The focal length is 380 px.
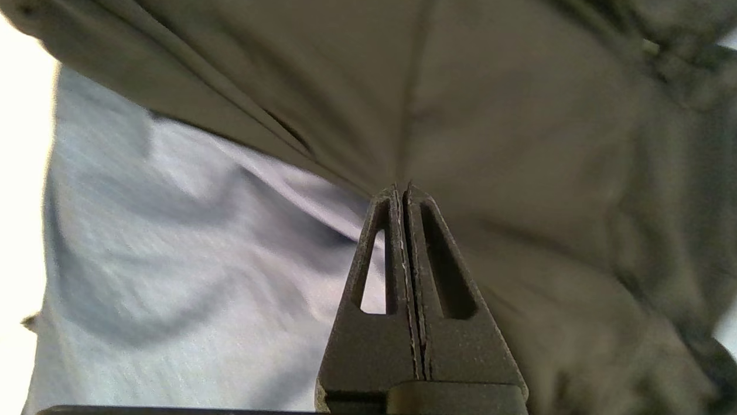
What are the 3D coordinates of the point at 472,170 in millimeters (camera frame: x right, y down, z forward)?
(79, -28, 288)

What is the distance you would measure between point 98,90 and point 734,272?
0.525 m

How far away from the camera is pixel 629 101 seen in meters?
0.346

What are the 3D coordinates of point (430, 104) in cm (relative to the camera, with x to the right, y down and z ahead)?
(4.5, -7.4, 27.4)

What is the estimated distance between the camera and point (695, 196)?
35.7 centimetres

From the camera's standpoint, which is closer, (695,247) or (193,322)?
(193,322)

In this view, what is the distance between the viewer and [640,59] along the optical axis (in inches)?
13.78

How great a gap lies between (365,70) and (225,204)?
0.123 metres

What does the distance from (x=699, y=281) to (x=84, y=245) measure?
1.625ft

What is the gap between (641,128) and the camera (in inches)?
13.75

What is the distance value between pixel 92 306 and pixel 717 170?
0.527m

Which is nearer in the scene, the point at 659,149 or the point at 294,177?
the point at 294,177

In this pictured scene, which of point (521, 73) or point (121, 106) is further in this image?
point (521, 73)

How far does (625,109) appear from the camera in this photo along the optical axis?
34.5cm

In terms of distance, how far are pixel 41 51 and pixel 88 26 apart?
4.1 centimetres

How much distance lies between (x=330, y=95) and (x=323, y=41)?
39mm

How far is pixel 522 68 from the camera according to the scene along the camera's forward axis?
307 millimetres

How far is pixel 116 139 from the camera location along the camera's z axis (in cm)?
20.6

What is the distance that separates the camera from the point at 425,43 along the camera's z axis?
277 mm

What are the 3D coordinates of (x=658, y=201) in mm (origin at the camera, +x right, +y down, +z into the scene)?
(275, -5, 353)

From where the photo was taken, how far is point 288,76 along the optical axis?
0.224 metres
